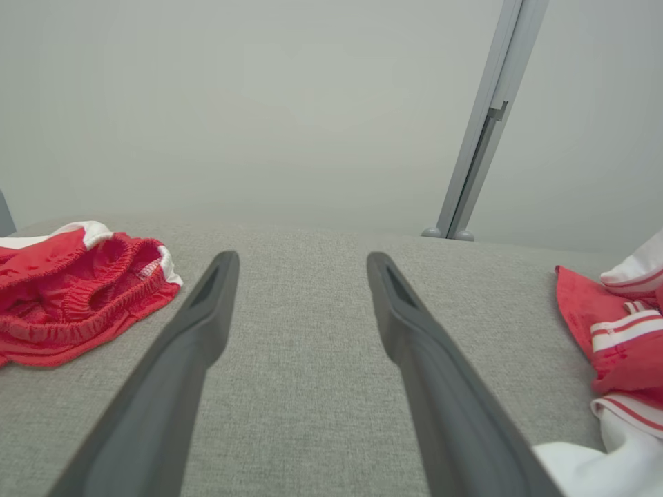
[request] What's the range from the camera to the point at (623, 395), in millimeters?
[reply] 209
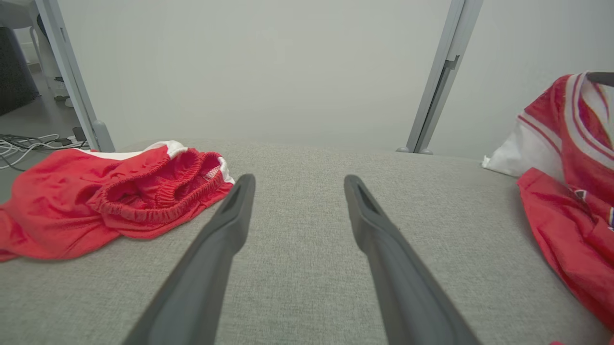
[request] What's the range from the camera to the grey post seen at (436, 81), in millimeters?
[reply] 603
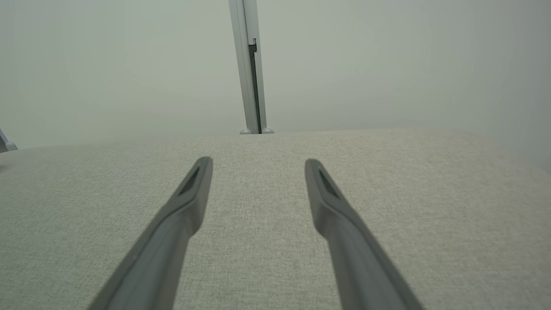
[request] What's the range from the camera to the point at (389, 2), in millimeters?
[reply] 538
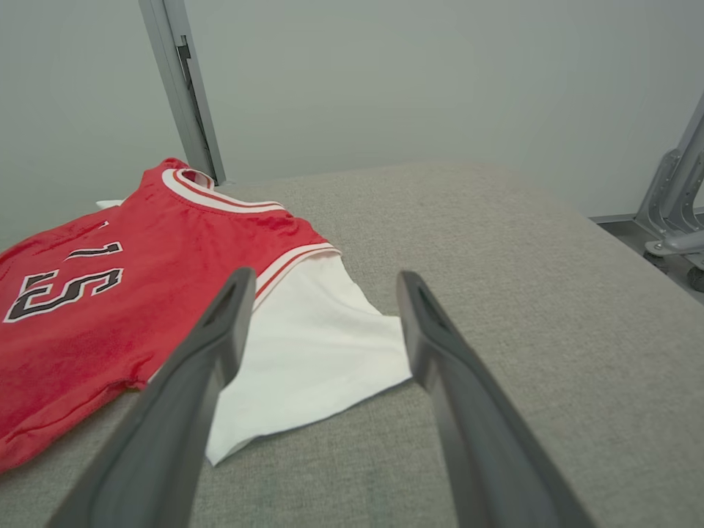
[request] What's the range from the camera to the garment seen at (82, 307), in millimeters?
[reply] 204
